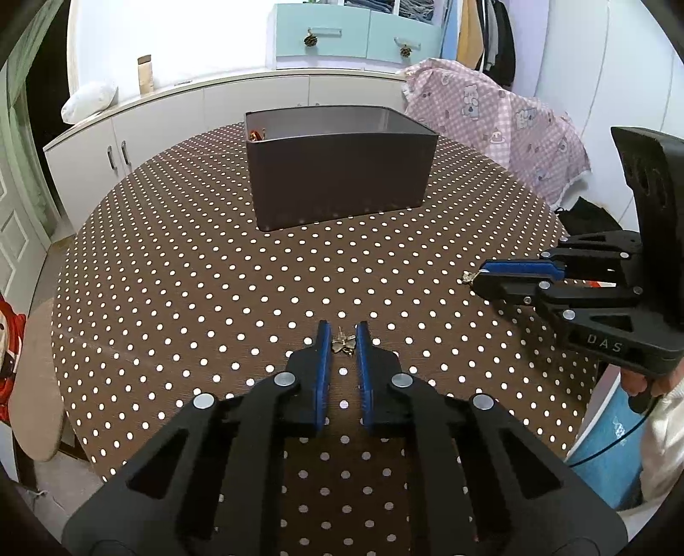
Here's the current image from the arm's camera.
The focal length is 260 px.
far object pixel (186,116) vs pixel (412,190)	pixel (186,116)
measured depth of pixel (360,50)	80.2 cm
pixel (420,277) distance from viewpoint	16.1 cm
